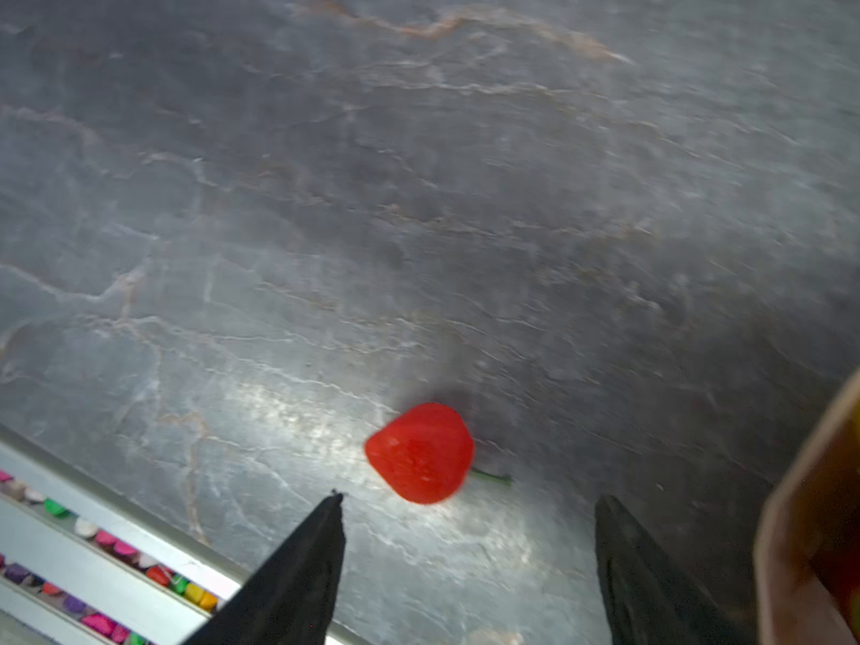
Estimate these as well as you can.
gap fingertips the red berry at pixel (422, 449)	48 millimetres
